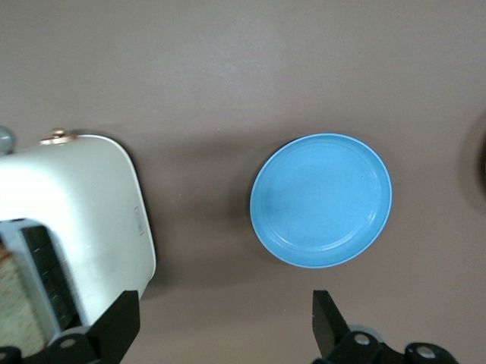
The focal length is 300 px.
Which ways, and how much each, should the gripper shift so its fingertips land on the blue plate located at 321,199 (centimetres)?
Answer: Right 12.0 centimeters, up 1.8 centimeters, forward 26.4 centimeters
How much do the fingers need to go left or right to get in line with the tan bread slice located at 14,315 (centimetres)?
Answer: Left 19.6 centimeters
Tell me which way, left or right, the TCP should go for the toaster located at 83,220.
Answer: Left
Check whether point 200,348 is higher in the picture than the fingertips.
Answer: No
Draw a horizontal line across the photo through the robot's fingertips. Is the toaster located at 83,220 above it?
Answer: Yes
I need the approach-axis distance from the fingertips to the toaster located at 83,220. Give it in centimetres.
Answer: 10.3 centimeters
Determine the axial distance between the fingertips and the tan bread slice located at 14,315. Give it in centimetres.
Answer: 9.2 centimeters
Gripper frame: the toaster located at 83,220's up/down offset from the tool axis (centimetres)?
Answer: Up 2.1 centimeters
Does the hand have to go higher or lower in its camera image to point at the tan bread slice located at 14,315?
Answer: Down
